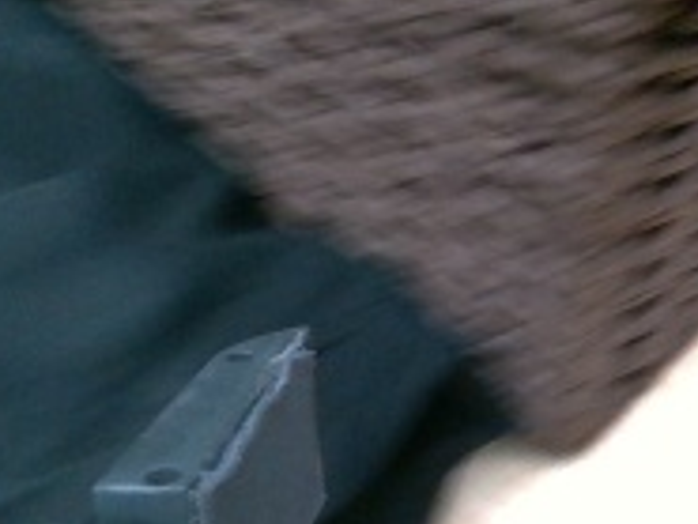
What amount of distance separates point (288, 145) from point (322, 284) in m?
0.038

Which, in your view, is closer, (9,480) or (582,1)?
(582,1)

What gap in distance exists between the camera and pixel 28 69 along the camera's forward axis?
0.306 m

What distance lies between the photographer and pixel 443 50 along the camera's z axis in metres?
0.159

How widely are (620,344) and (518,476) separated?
0.038 metres

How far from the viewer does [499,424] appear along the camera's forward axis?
0.626ft

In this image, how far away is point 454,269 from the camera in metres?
0.192

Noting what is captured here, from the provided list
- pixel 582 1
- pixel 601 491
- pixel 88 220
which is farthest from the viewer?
pixel 88 220

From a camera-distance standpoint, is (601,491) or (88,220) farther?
(88,220)

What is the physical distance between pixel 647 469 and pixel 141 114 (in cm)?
19.4

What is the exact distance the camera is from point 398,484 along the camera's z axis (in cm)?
18.3

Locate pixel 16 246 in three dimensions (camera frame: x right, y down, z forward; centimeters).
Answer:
(-8.9, -0.3, 24.6)

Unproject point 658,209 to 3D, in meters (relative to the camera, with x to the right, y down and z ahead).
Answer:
(0.064, -0.011, 0.164)

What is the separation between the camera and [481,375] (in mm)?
198

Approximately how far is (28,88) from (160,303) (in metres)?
0.114

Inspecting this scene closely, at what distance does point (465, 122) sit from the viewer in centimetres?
16.4

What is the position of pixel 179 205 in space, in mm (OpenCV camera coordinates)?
(-48, -16, 254)

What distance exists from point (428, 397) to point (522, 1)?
96 millimetres

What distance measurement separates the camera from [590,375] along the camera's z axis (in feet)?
0.578

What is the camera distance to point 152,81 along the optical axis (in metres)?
0.278

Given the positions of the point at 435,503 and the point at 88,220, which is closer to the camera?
the point at 435,503

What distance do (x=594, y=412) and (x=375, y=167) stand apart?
3.04 inches

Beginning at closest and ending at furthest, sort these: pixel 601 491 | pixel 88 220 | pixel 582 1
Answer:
pixel 582 1 → pixel 601 491 → pixel 88 220
